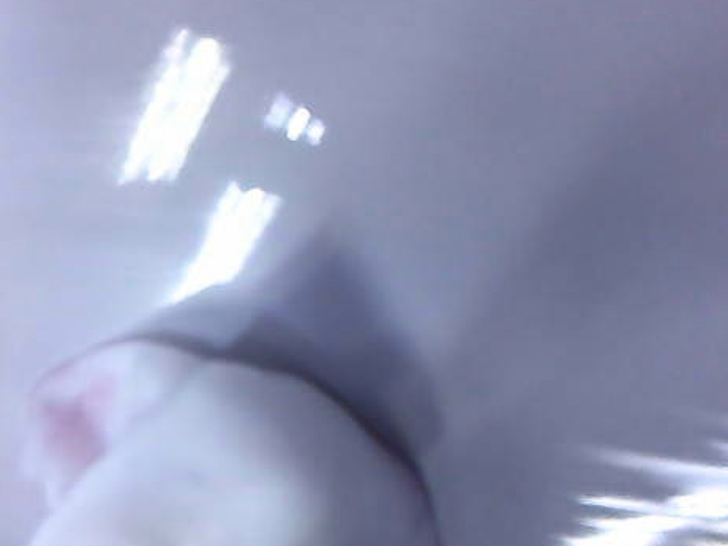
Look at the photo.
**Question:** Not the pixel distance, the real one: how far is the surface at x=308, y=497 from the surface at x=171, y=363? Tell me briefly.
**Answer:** ~2.8 cm

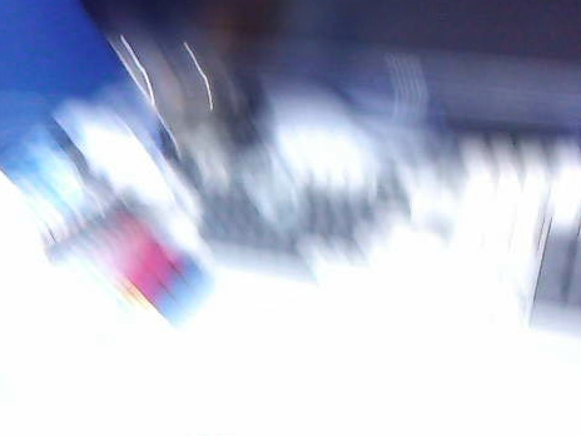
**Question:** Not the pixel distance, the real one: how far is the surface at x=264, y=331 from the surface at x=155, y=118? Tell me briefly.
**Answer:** ~33.2 cm

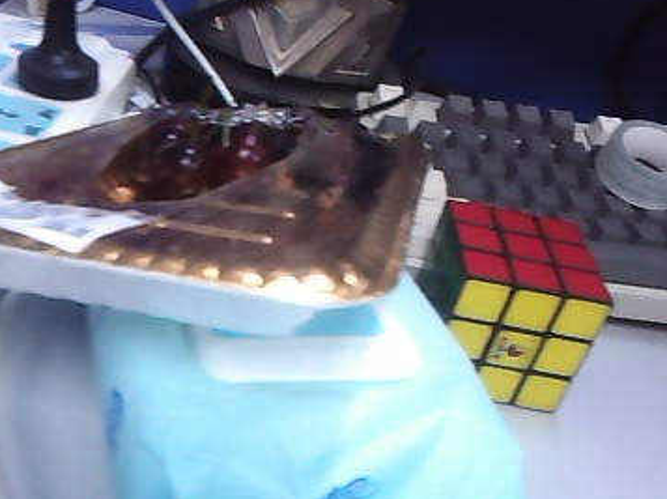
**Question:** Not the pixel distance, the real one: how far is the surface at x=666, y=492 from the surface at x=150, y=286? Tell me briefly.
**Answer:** ~22.8 cm

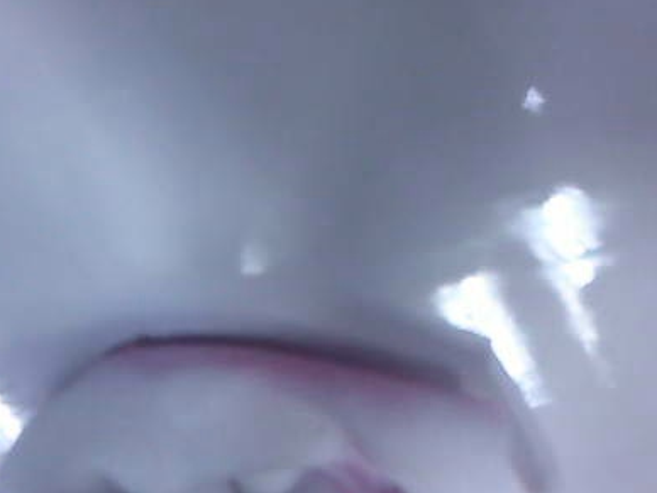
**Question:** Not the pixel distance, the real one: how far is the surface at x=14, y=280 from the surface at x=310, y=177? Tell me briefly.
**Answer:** ~3.7 cm

